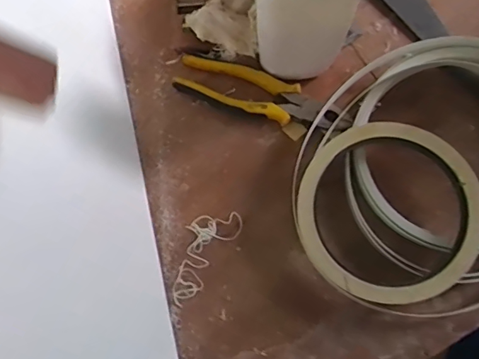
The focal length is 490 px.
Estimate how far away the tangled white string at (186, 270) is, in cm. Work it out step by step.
Edges: (236, 211), (174, 304)
Physical span ≈ 12.4 cm
Span in pixels = √((236 - 174)² + (304 - 211)²) = 112 px
Distance = focal length × physical span / span in pixels = 490 × 12.4 / 112 = 54.2 cm
